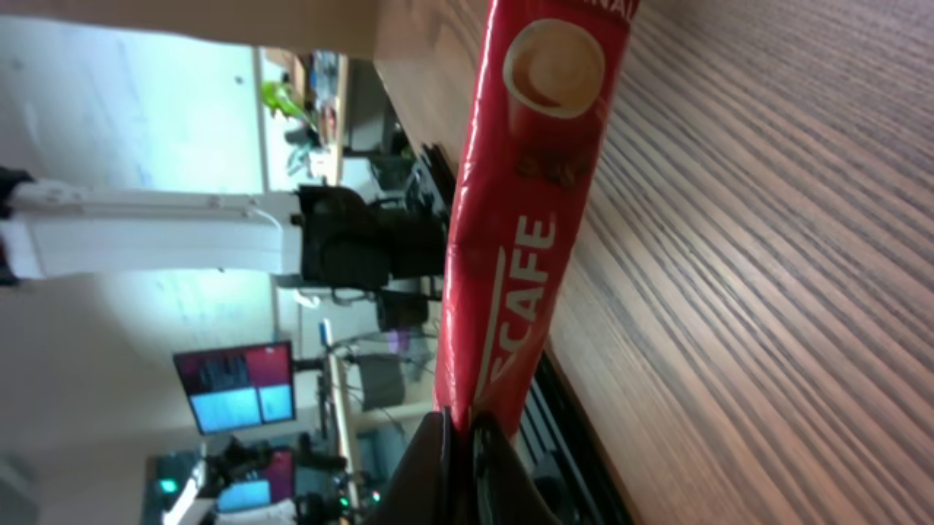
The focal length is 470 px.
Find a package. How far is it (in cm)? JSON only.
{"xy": [556, 41], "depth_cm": 7.9}
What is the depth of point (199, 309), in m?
2.96
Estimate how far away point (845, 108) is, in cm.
16.3
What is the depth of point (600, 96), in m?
0.08
